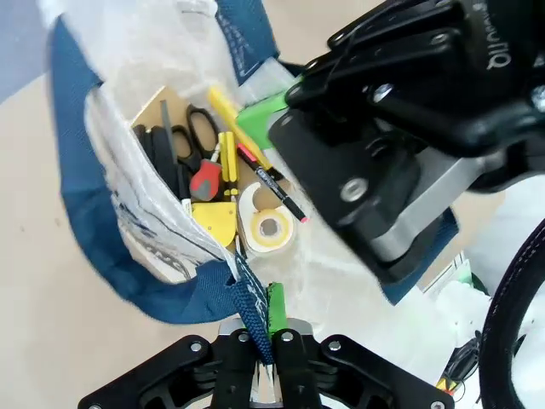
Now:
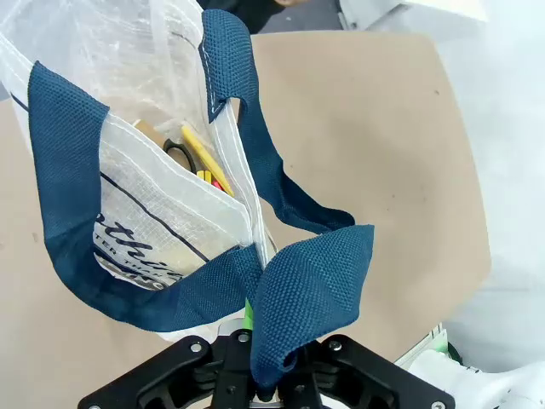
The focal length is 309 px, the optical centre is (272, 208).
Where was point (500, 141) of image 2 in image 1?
hidden
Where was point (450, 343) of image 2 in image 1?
[473, 274]
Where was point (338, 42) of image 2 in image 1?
out of view
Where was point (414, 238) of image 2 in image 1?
hidden
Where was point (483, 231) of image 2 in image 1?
hidden
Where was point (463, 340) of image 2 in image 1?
[488, 270]
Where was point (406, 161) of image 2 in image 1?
hidden
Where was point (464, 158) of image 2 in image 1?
hidden
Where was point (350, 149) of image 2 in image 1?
hidden
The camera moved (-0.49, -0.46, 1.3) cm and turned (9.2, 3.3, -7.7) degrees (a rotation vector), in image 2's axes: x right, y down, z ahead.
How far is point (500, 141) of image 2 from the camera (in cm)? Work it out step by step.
In image 1: hidden, so can't triangulate
Depth ~ 87.7 cm
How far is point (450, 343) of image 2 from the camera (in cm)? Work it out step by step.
In image 1: (473, 274)
Lens distortion: too large to triangulate
Depth ~ 73.7 cm
